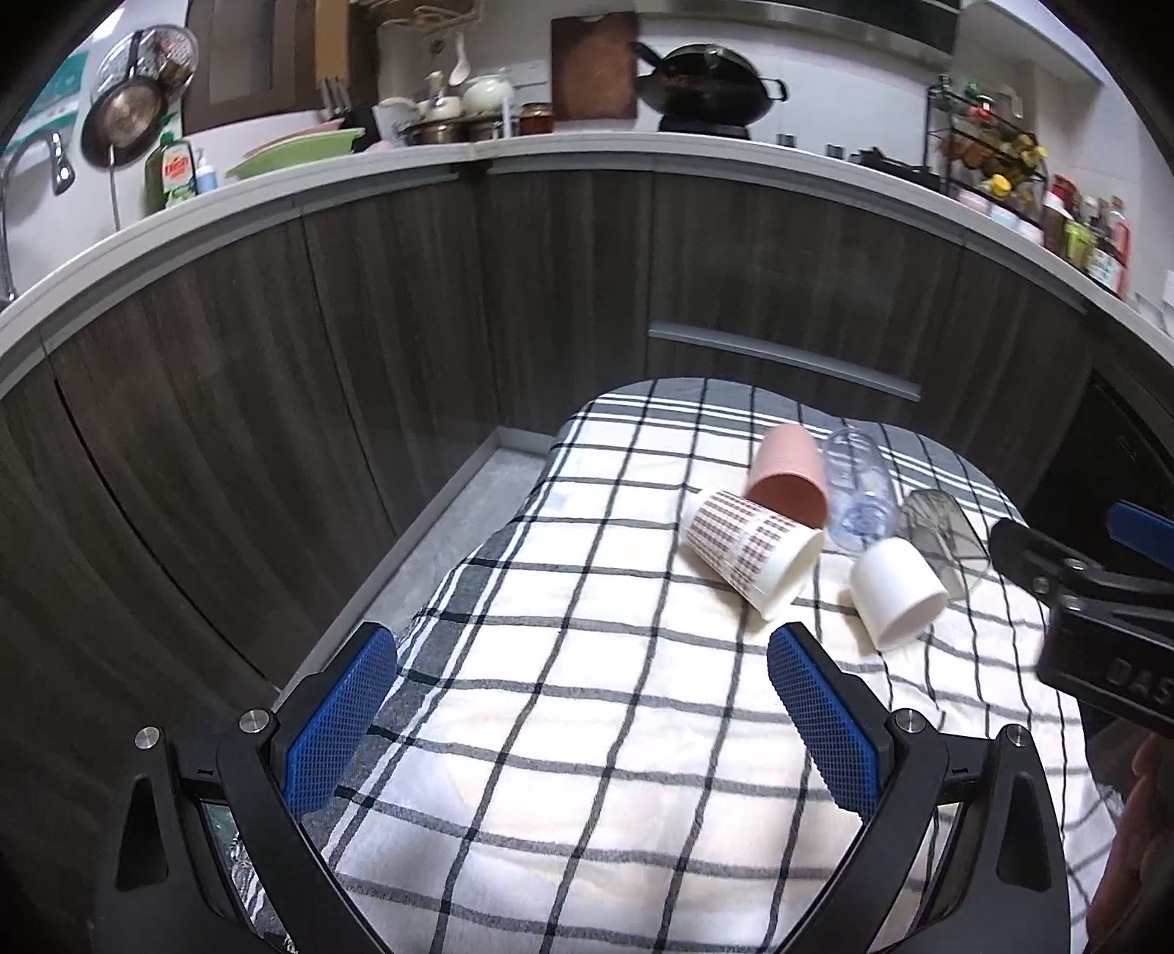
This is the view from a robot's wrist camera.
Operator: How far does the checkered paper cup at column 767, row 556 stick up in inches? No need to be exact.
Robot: ~3 in
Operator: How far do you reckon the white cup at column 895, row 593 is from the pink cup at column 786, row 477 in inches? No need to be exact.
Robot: ~5 in
